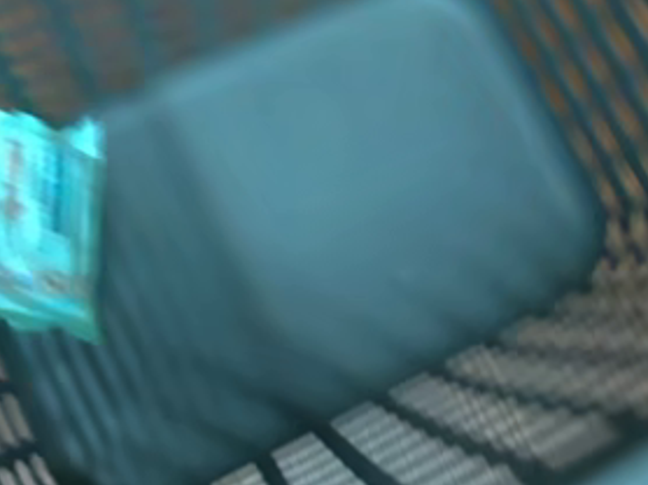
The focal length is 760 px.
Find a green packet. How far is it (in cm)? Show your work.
Pixel: (26, 162)
Endpoints: (24, 330), (29, 115)
Apparent span = √((29 - 24)² + (330 - 115)²) = 215 px
Real span ≈ 11.9 cm
Depth = focal length · real span / apparent span = 760 · 11.9 / 215 = 42.1 cm
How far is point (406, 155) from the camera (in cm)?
47.4
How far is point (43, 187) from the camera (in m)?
0.411
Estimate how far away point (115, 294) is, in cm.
44.3
